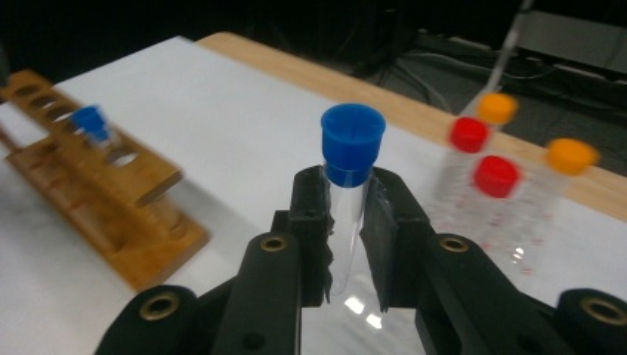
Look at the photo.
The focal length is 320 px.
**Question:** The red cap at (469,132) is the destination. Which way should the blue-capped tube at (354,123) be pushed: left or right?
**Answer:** right

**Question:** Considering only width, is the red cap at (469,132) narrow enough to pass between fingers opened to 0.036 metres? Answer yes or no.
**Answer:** Yes.

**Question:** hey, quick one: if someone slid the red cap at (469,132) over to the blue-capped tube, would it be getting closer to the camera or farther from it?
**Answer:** closer

